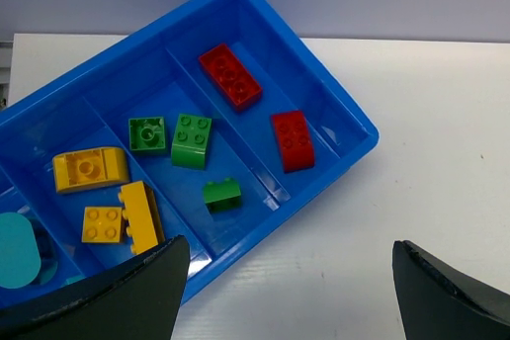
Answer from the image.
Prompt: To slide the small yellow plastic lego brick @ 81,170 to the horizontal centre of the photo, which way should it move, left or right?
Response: right

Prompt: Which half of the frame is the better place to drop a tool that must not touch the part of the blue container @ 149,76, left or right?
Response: right

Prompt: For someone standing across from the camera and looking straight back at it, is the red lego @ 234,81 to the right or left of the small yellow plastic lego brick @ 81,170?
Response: left

